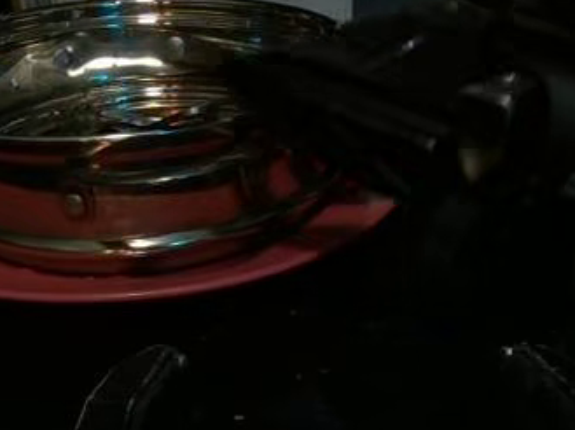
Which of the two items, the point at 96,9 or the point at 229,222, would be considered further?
the point at 96,9

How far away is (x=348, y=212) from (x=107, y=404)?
166 millimetres

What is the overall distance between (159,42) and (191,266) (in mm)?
133

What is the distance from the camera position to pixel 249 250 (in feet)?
0.745

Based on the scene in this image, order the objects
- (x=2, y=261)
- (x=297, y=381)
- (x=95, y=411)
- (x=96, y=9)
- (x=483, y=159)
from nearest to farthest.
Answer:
(x=95, y=411) < (x=483, y=159) < (x=297, y=381) < (x=2, y=261) < (x=96, y=9)

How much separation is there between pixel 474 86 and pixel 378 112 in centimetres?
2.3

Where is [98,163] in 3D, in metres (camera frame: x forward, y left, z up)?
(0.204, 0.053, 0.014)

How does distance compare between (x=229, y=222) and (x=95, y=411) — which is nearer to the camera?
(x=95, y=411)

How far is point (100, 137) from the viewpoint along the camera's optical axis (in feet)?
0.654

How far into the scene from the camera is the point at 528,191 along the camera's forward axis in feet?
0.512

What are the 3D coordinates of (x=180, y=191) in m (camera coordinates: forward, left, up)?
(0.210, 0.031, 0.007)

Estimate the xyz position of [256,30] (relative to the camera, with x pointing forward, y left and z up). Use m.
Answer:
(0.309, 0.013, 0.077)

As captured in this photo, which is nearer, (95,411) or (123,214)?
(95,411)

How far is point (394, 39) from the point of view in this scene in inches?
7.06

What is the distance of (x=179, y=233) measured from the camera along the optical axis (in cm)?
21.7

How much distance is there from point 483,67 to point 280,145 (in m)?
0.077

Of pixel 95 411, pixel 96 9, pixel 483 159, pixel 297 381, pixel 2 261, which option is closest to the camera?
pixel 95 411

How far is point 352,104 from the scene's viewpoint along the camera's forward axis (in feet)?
0.549

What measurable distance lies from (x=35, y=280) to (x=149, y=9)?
0.152m

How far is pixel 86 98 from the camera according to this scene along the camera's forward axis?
0.989ft

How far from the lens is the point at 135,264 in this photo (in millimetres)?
218

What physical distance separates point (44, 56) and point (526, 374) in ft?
0.870

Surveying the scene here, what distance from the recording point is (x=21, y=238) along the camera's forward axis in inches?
8.72
